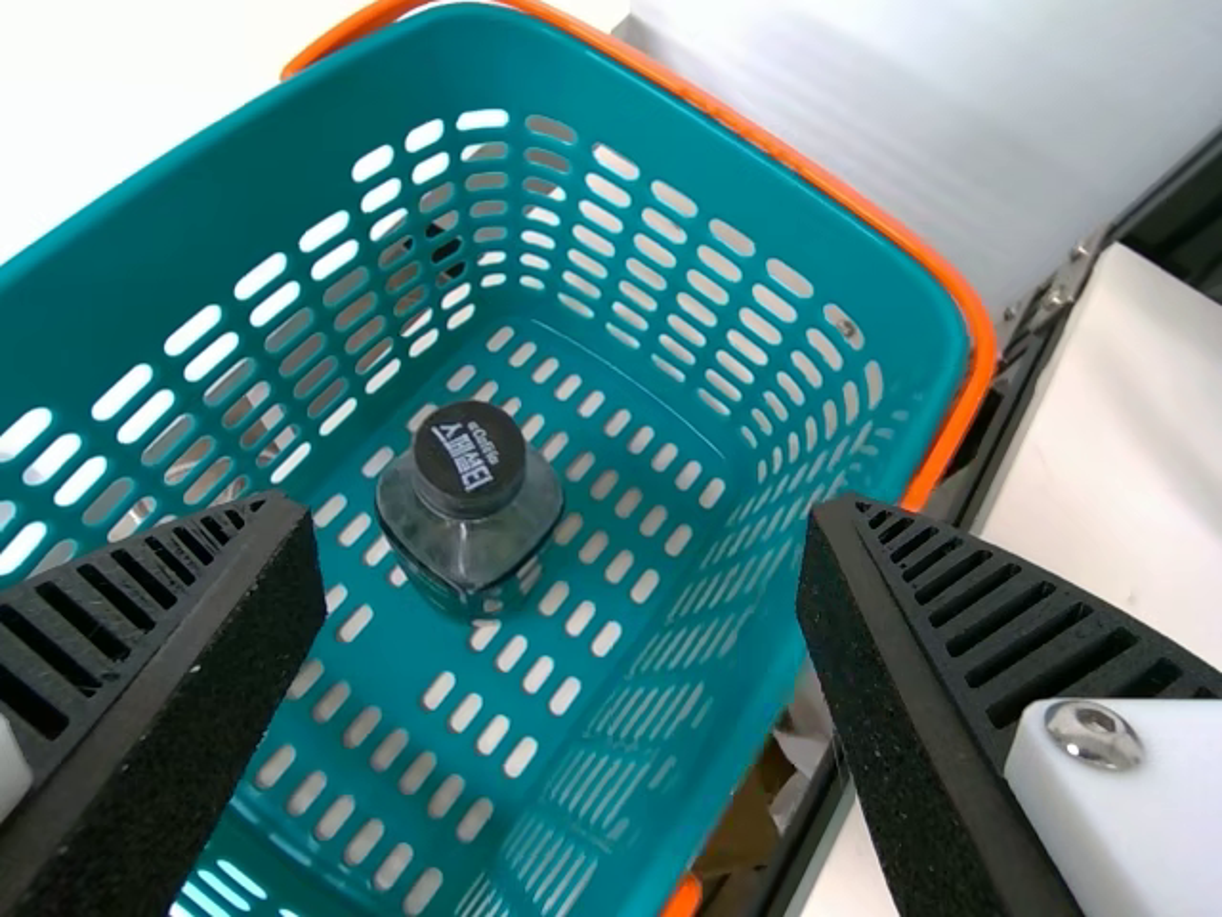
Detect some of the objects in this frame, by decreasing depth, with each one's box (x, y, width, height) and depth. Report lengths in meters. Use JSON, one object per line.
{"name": "teal plastic basket", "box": [0, 4, 974, 913], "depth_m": 0.413}
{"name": "clear bottle", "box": [374, 401, 189, 218], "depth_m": 0.256}

